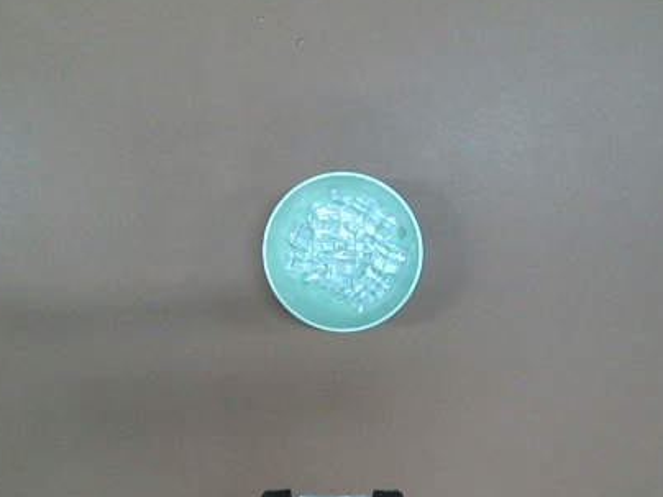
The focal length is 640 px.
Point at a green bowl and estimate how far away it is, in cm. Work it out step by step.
Location: (309, 304)
Opposite edges: (263, 252), (422, 252)
Span in pixels = 422 - 263 = 159 px
Actual span: about 13.9 cm
Depth = focal length * actual span / span in pixels = 640 * 13.9 / 159 = 55.9 cm
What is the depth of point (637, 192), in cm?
56.7
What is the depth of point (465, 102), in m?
0.561
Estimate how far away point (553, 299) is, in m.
0.585
